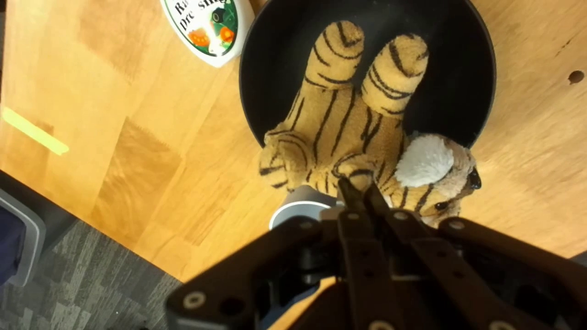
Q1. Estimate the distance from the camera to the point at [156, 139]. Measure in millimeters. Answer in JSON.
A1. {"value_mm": 385}

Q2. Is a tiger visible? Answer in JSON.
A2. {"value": true}

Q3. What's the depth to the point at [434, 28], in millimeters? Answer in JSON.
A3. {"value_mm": 235}

